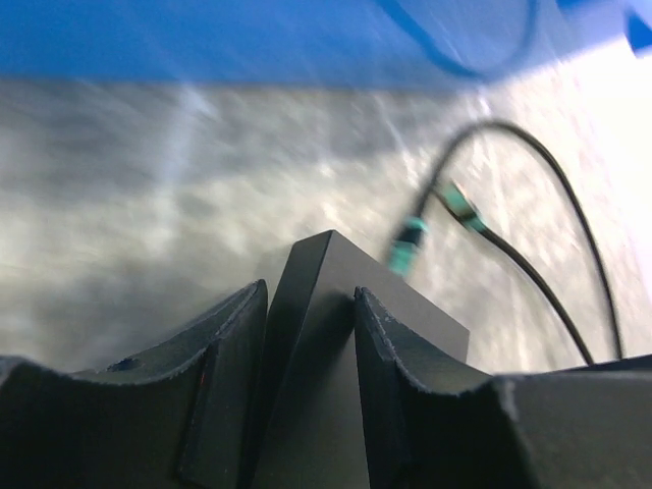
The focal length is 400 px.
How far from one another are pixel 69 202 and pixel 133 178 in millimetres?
21

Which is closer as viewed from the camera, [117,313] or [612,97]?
[117,313]

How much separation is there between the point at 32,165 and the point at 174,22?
5.8 cm

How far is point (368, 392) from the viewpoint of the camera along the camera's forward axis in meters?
0.10

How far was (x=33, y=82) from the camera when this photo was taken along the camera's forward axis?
4.65 inches

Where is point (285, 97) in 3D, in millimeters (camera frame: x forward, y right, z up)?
(185, -18, 70)

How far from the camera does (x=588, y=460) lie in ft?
0.10

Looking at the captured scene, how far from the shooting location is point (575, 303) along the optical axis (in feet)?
1.24

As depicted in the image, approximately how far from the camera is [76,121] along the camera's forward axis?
0.408 feet

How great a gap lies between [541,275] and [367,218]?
21.4 cm

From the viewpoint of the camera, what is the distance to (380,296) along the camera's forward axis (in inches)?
6.40

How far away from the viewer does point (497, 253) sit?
29.2cm

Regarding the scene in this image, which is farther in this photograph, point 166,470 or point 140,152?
point 140,152

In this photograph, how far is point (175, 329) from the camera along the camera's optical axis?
13.2cm

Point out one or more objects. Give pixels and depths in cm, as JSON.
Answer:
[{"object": "teal-booted plug", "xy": [412, 245], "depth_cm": 20.5}, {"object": "switch", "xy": [326, 357], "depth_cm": 13.8}]

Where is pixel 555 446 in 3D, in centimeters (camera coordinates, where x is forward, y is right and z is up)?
(3.0, 1.7, -1.5)

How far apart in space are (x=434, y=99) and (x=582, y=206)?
0.955 ft

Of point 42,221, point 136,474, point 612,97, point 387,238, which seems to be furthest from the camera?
point 612,97
